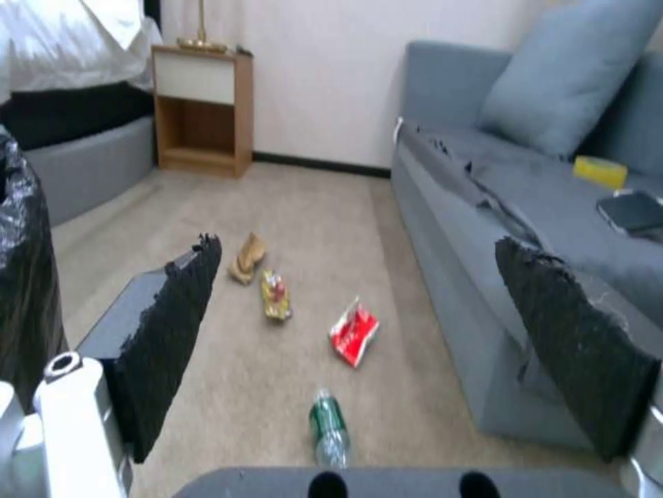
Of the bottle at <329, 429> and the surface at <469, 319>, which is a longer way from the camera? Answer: The surface at <469, 319>
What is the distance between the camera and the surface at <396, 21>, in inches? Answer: 70.2 in
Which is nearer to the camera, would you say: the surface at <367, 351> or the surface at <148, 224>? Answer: The surface at <367, 351>
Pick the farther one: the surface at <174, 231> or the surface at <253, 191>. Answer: The surface at <253, 191>
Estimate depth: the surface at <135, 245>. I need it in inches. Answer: 42.5 in
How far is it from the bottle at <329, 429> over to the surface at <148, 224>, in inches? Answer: 38.2 in
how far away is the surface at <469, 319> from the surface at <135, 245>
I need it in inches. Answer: 39.5 in
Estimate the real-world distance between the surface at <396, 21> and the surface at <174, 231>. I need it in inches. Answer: 54.5 in
